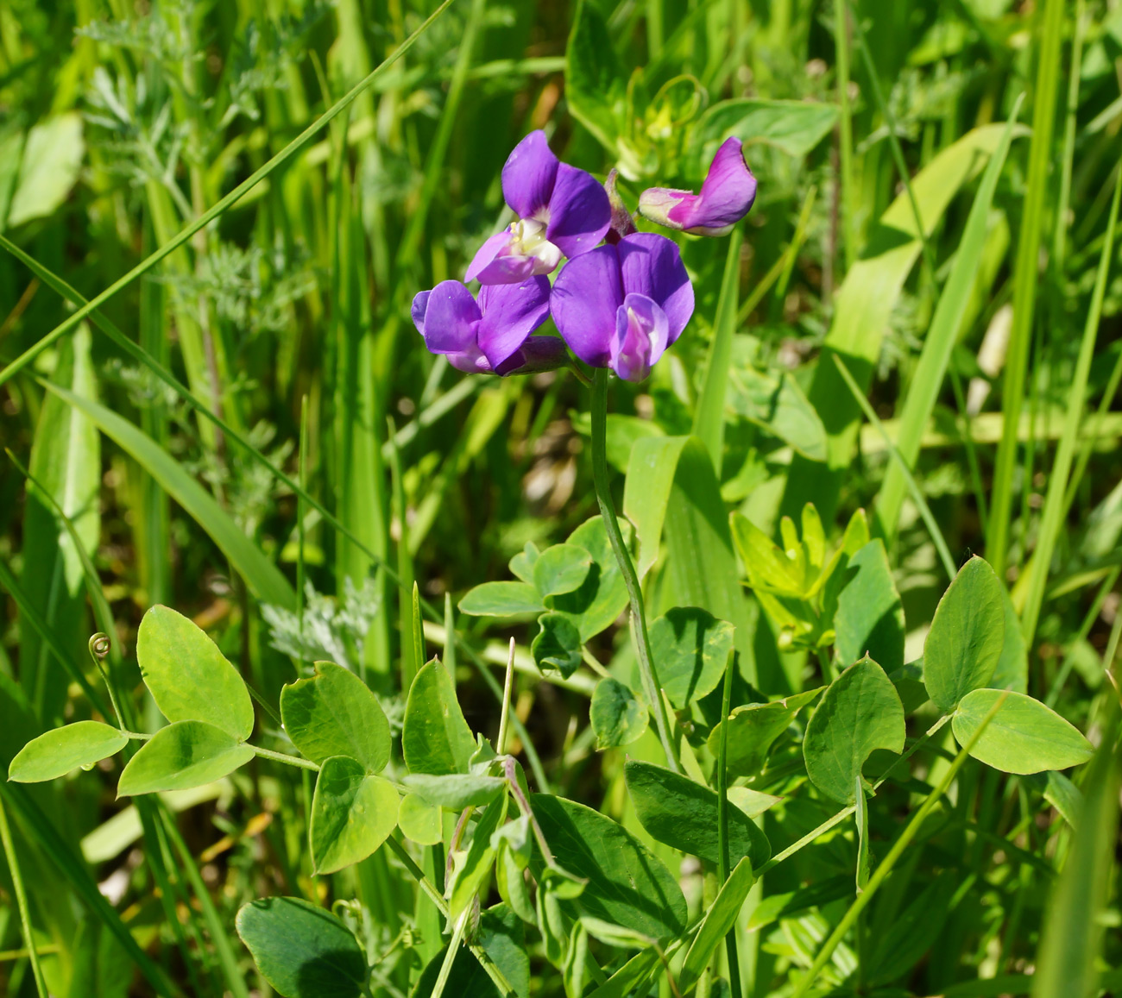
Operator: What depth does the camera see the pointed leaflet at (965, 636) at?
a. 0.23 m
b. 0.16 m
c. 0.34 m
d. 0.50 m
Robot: a.
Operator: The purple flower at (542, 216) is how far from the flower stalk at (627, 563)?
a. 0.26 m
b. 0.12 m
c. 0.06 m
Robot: c.
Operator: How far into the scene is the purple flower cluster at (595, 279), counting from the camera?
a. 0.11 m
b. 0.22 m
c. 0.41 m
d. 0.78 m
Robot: b.
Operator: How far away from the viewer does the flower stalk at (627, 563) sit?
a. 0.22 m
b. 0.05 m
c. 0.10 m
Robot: a.
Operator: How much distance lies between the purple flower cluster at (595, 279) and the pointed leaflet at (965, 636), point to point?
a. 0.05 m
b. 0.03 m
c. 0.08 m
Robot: c.
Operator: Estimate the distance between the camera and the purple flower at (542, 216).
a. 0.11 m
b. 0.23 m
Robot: b.
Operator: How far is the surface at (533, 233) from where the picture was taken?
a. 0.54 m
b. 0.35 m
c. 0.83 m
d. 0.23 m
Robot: d.
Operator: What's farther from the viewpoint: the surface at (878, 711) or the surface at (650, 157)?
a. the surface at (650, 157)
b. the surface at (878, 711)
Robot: a.
